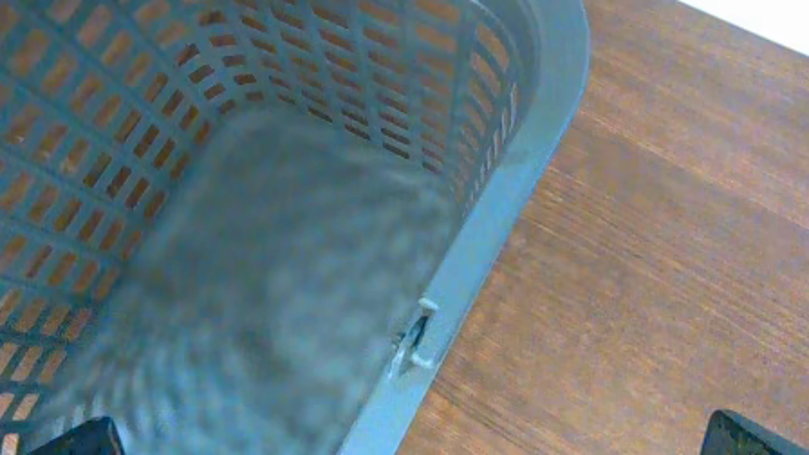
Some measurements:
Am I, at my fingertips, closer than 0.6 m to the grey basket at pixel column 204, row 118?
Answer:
yep
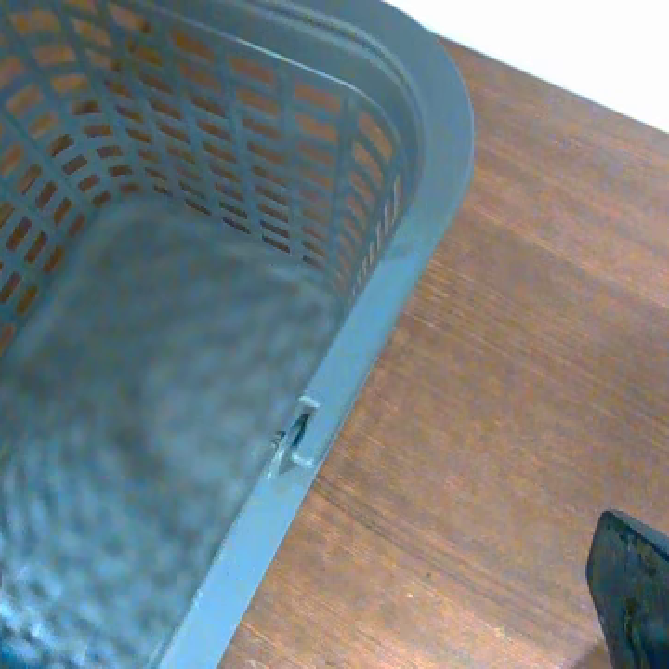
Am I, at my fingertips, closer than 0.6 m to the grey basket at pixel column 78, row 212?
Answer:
yep
